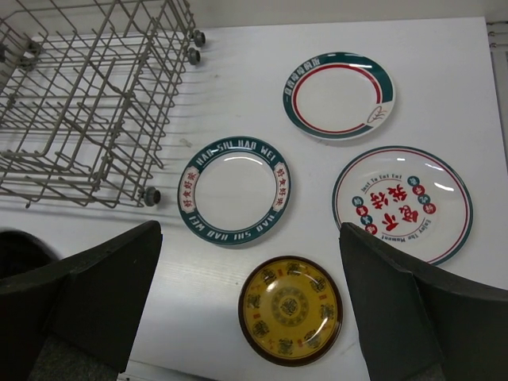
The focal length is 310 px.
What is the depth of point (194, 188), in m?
0.556
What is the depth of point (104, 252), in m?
0.101
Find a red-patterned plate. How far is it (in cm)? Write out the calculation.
Location: (402, 202)
Edges: (341, 173), (471, 224)
Size in pixels = √((471 − 341)² + (224 − 173)²) = 140 px
Actual size ≈ 20.0 cm
Distance from the camera = focal length × actual size / size in pixels = 310 × 20.0 / 140 = 44.3 cm
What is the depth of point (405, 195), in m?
0.487
